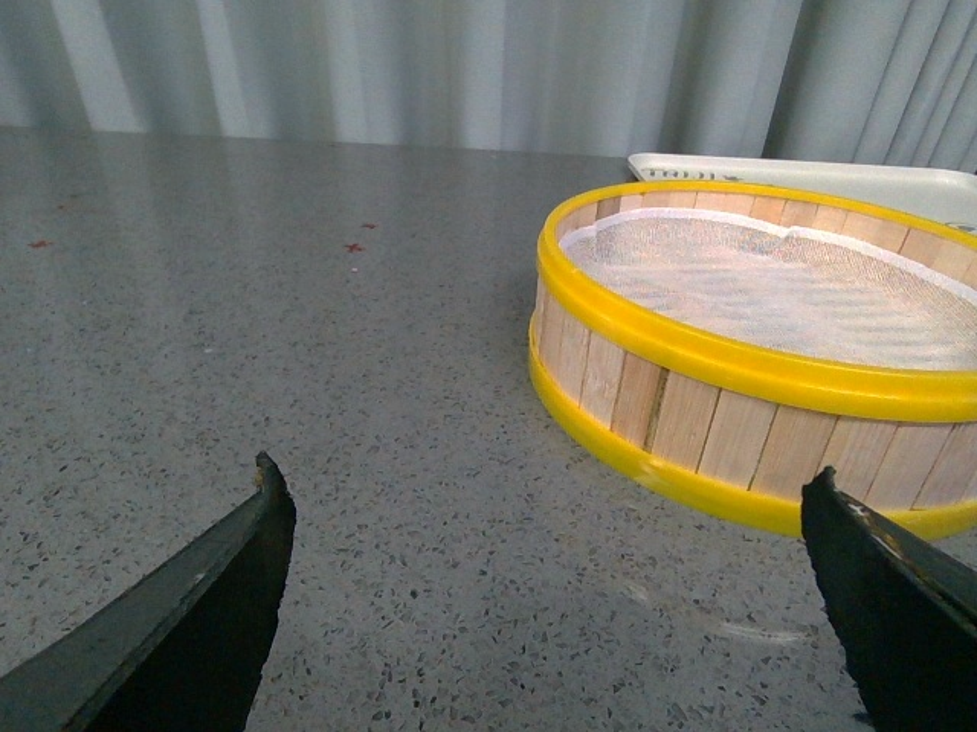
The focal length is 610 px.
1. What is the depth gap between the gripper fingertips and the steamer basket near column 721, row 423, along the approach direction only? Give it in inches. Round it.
4 in.
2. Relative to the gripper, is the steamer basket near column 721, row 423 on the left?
Nope.
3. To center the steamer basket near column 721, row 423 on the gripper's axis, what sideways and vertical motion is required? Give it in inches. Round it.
3 in to the right, 2 in down.
